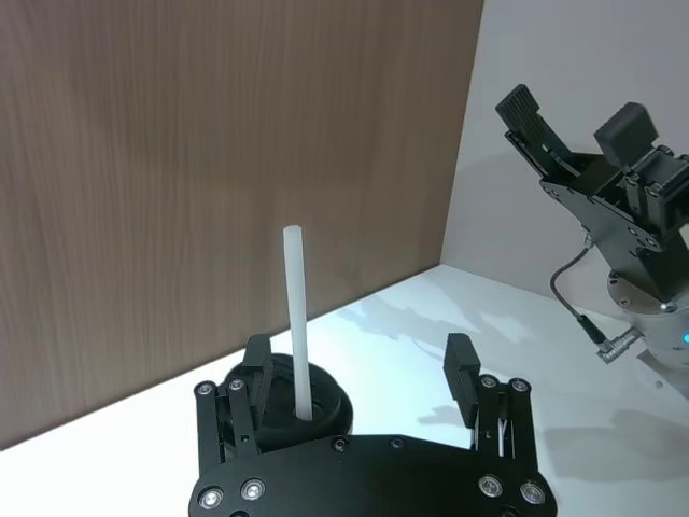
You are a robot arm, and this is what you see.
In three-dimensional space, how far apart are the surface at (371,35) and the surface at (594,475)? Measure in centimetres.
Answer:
52 centimetres.
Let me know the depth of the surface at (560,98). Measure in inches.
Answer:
26 inches.
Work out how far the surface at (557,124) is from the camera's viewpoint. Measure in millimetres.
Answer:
677 millimetres.
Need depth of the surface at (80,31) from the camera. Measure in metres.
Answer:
0.28 metres.
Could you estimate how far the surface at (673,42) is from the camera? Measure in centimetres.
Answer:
57 centimetres.
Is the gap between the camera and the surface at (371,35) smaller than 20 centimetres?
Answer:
No.
